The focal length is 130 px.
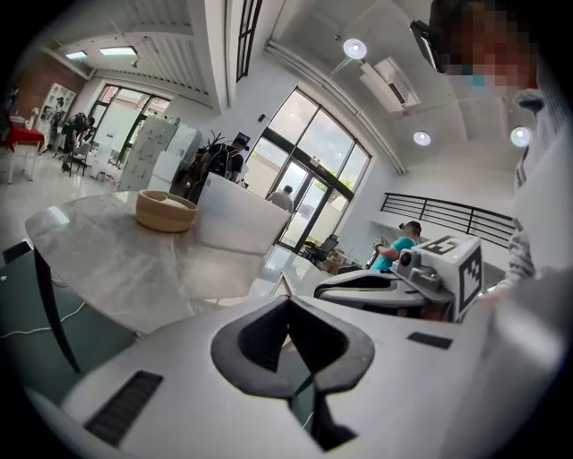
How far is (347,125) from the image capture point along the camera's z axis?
3.529m

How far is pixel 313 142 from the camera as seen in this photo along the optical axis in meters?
3.567

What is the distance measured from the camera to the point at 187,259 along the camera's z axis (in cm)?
31.2

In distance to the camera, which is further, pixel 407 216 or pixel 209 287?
pixel 407 216

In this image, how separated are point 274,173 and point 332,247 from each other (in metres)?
2.569

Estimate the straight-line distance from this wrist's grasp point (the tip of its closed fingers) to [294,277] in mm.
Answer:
501

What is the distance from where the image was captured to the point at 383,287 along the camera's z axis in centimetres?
14.5

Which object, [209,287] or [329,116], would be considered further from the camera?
[329,116]

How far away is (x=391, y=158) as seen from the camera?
3.932 meters

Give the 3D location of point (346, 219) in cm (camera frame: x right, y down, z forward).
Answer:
(203.1, -36.7, 430.1)

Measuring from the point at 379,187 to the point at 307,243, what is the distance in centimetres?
348.3

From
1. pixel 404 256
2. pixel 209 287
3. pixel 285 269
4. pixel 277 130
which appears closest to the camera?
pixel 404 256

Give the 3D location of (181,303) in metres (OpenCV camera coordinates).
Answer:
(-0.190, 0.133, 0.191)

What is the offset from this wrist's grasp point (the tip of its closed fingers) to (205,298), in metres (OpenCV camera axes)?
(-0.174, 0.086, 0.127)

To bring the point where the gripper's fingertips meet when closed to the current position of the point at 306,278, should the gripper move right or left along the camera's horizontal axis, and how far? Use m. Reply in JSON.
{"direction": "right", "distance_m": 0.094}

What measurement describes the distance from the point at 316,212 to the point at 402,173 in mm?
4025

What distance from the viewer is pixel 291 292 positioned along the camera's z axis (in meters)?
0.430

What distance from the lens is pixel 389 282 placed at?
5.40 inches

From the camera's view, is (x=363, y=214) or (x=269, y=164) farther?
(x=363, y=214)

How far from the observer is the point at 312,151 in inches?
142.76

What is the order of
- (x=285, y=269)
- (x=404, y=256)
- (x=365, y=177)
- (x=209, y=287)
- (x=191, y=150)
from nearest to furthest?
(x=404, y=256) < (x=209, y=287) < (x=285, y=269) < (x=191, y=150) < (x=365, y=177)

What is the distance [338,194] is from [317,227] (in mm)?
1335

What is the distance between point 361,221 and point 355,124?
3355 mm

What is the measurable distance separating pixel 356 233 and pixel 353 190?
1545 millimetres

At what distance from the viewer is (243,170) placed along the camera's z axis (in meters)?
2.843

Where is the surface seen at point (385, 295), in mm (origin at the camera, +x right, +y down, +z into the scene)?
(92, 60, 102)

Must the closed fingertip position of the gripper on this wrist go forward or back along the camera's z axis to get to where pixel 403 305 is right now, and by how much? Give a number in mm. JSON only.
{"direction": "back", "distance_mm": 22}
